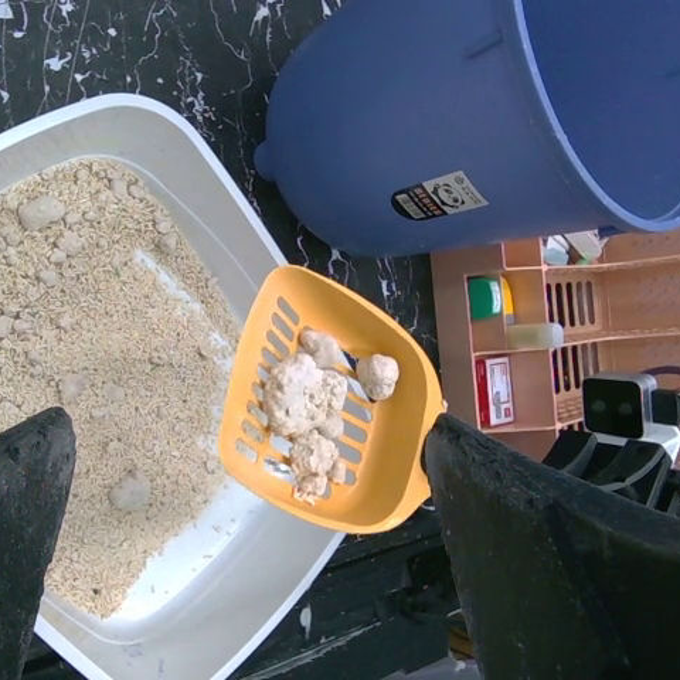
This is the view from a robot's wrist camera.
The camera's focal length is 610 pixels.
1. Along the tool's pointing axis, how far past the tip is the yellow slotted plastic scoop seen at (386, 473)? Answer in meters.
0.056 meters
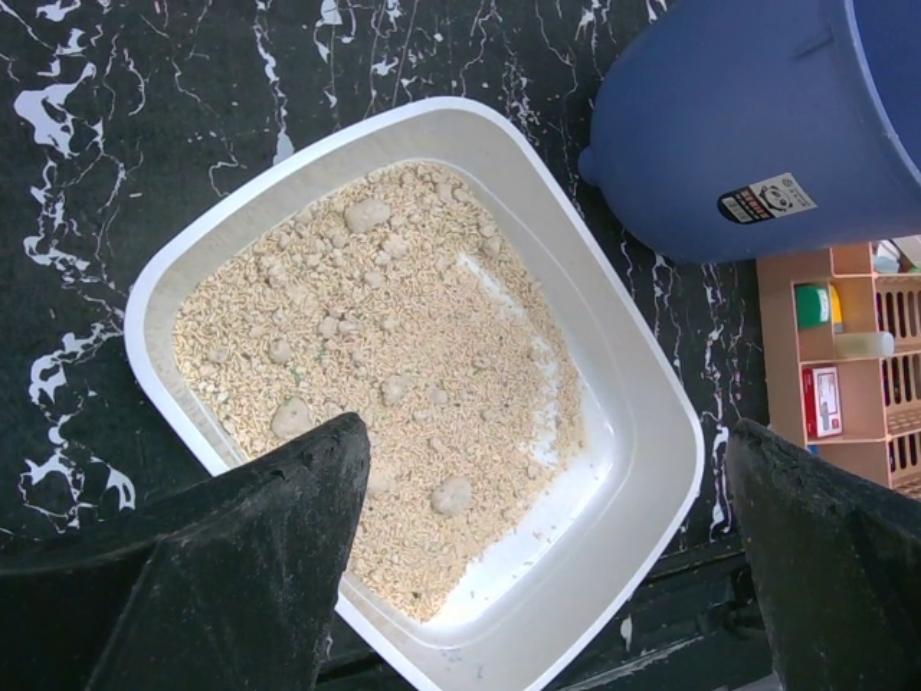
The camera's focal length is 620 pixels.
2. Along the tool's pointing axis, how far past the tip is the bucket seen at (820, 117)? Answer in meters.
0.222 meters
